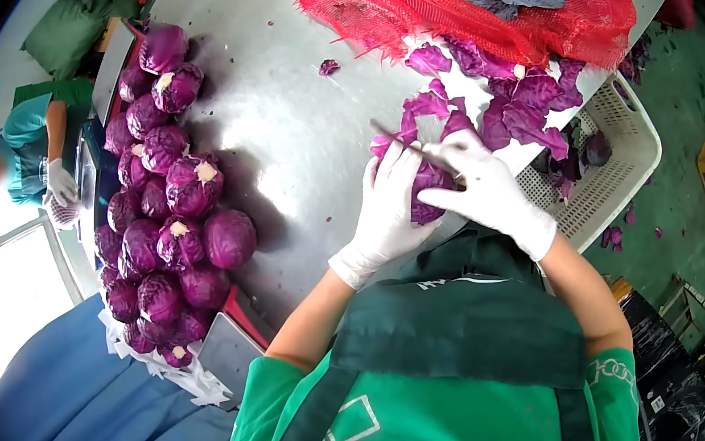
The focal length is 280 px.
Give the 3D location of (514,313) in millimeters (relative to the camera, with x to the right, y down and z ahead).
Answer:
(143, 80, 202)

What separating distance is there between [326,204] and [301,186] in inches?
2.21

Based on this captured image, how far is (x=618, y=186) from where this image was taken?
1.576 feet

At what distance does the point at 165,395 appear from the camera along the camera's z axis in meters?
0.667

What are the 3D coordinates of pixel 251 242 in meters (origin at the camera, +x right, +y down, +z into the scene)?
(-0.189, 0.040, 0.489)

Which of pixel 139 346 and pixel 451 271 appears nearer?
pixel 451 271

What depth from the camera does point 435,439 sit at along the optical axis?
0.420 ft

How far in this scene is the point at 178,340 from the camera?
1.903ft

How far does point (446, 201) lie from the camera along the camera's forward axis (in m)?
0.296

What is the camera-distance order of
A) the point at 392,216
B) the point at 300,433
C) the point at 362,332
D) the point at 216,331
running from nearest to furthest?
the point at 300,433 → the point at 362,332 → the point at 392,216 → the point at 216,331

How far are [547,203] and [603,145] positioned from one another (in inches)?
11.80

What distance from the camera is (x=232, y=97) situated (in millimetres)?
461

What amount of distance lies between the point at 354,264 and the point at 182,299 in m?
0.423

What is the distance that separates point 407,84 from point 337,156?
16.4 centimetres

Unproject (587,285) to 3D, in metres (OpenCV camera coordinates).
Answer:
(0.251, 0.064, 0.208)

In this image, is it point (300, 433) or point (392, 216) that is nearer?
point (300, 433)

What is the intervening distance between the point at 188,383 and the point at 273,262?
0.696 m

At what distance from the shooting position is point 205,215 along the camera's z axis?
478 millimetres

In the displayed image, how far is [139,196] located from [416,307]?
614 mm

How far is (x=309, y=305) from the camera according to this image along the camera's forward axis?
0.342 m

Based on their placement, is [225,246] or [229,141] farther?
[229,141]

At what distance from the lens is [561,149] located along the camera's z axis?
32.2 cm

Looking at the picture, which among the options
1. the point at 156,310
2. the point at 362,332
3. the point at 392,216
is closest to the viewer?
the point at 362,332
